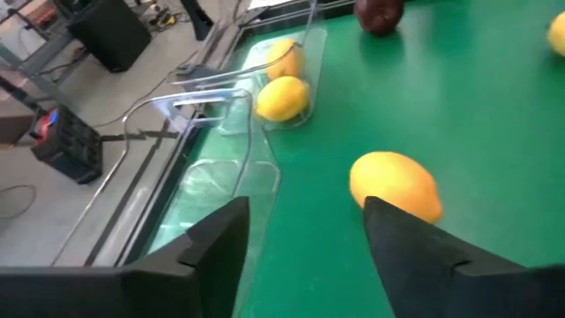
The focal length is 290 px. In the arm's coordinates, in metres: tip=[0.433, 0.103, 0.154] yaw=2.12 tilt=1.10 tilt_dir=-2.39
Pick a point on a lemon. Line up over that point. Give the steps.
Lemon: at (283, 95)
Spot straight below the gripper: (373, 310)
Gap right in the picture ≈ -0.055 m
Gap up in the picture ≈ 0.239 m
Picture right, in the arm's axes = (cos(yaw), sin(yaw)) = (cos(2.12), sin(2.12)) = (-0.522, 0.853)
Picture up, in the arm's axes = (-sin(yaw), cos(yaw)) = (-0.853, -0.522)
Move = gap right · picture right + gap up · picture up = -0.055 · (-0.522, 0.853) + 0.239 · (-0.853, -0.522) = (-0.175, -0.172) m
New position = tip + move = (0.433, 0.103) + (-0.175, -0.172) = (0.258, -0.069) m
Distance to move = √((-0.175)² + (-0.172)²) = 0.245 m
Lined up to begin with (within 0.02 m)? 0.245 ≥ 0.02, so no
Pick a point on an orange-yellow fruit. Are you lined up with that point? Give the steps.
Orange-yellow fruit: at (289, 66)
Spot straight below the gripper: (373, 310)
Gap right in the picture ≈ -0.048 m
Gap up in the picture ≈ 0.298 m
Picture right, in the arm's axes = (cos(yaw), sin(yaw)) = (cos(2.12), sin(2.12)) = (-0.522, 0.853)
Picture up, in the arm's axes = (-sin(yaw), cos(yaw)) = (-0.853, -0.522)
Move = gap right · picture right + gap up · picture up = -0.048 · (-0.522, 0.853) + 0.298 · (-0.853, -0.522) = (-0.229, -0.197) m
New position = tip + move = (0.433, 0.103) + (-0.229, -0.197) = (0.204, -0.094) m
Distance to move = √((-0.229)² + (-0.197)²) = 0.302 m
Lined up (within 0.02 m)? 0.302 ≥ 0.02, so no
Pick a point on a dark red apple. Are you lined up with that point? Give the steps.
Dark red apple: at (377, 25)
Spot straight below the gripper: (373, 310)
Gap right in the picture ≈ 0.080 m
Gap up in the picture ≈ 0.350 m
Picture right, in the arm's axes = (cos(yaw), sin(yaw)) = (cos(2.12), sin(2.12)) = (-0.522, 0.853)
Picture up, in the arm's axes = (-sin(yaw), cos(yaw)) = (-0.853, -0.522)
Move = gap right · picture right + gap up · picture up = 0.080 · (-0.522, 0.853) + 0.350 · (-0.853, -0.522) = (-0.340, -0.114) m
New position = tip + move = (0.433, 0.103) + (-0.340, -0.114) = (0.093, -0.011) m
Distance to move = √((-0.340)² + (-0.114)²) = 0.359 m
Lined up (within 0.02 m)? 0.359 ≥ 0.02, so no
